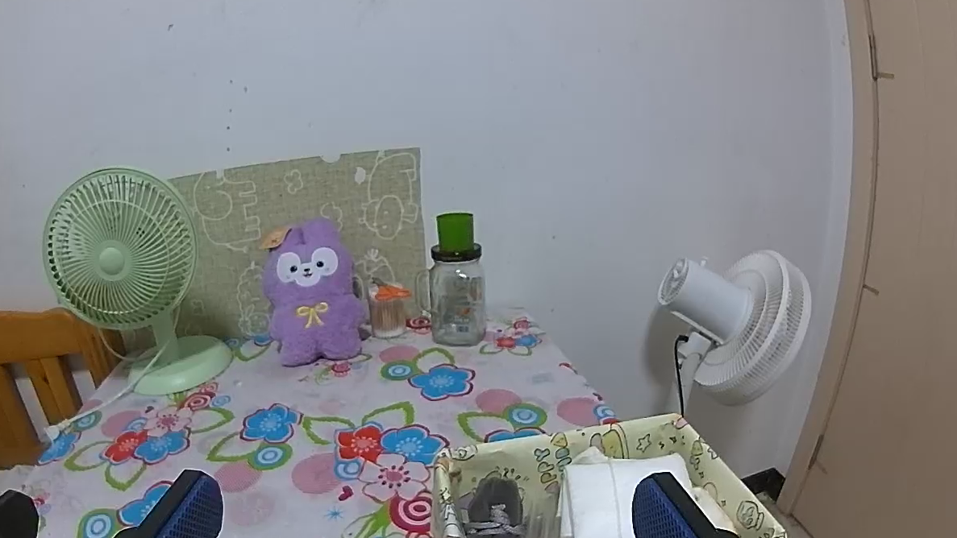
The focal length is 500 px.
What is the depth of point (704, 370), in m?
0.791
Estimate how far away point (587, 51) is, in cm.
71.6
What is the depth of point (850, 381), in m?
0.914
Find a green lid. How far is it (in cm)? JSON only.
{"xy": [454, 224], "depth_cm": 67.4}
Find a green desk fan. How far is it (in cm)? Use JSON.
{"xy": [118, 231], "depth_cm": 51.6}
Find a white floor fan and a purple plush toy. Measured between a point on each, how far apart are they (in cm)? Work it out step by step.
White floor fan: at (745, 318), depth ≈ 72.4 cm
Purple plush toy: at (310, 267), depth ≈ 71.0 cm
Difference in the image plane ≈ 71.8 cm
Depth difference = 72.4 − 71.0 = 1.4 cm
Total distance = √(difference in the image plane² + depth difference²) = √(71.8² + 1.4²) = 71.8 cm
